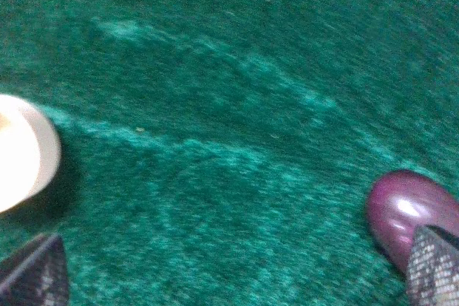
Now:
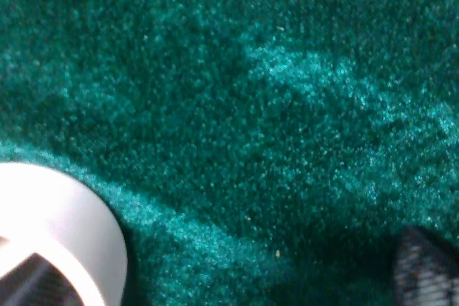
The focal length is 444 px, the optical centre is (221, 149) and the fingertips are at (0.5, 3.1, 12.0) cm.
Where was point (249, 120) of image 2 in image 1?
[109, 61]
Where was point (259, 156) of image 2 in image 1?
[120, 79]
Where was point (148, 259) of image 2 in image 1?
[73, 147]
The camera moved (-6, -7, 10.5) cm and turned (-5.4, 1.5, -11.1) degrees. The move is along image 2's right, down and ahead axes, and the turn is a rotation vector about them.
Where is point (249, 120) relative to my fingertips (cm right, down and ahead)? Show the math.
Same point in image 1: (109, 61)
Lens distortion: small
With the camera's turn undone = (109, 61) rotated by (5.4, -1.5, 11.1) degrees = (117, -6)
Shift in x = 117 - 249 = -132 px
Pixels from centre = 117 - 221 = -104 px
Depth = (focal length * move right - pixels from centre * move ahead) / shift = (444 * (-6) - (-104) * 10.5) / (-132) = (-2664 - (-1092)) / (-132) = -1572 / (-132) = 11.9 cm
Right of the camera = (x - centre x) * depth / focal length = (249 - 221) * 11.9 / 444 = 0.8 cm
Down from the camera = (y - centre y) * depth / focal length = (120 - 149) * 11.9 / 444 = -0.8 cm
Offset = (right, down, depth) - fingertips = (0.8, -0.8, 11.9) - (0.5, 3.1, 12.0) = (0.3, -3.9, -0.1) cm
Between the fingers? no
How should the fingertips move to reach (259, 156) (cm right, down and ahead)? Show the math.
Same point in image 1: (120, 79)
Lens distortion: small
With the camera's turn undone = (120, 79) rotated by (5.4, -1.5, 11.1) degrees = (125, 15)
Shift in y = 15 - 156 = -141 px
Pixels from centre = 15 - 149 = -134 px
Depth = (focal length * move down - pixels from centre * move ahead) / shift = (444 * (-7) - (-134) * 10.5) / (-141) = (-3108 - (-1407)) / (-141) = -1701 / (-141) = 12.1 cm
Right of the camera = (x - centre x) * depth / focal length = (259 - 221) * 12.1 / 444 = 1.0 cm
Down from the camera = (y - centre y) * depth / focal length = (156 - 149) * 12.1 / 444 = 0.2 cm
Offset = (right, down, depth) - fingertips = (1.0, 0.2, 12.1) - (0.5, 3.1, 12.0) = (0.5, -2.9, 0.1) cm
Between the fingers? no
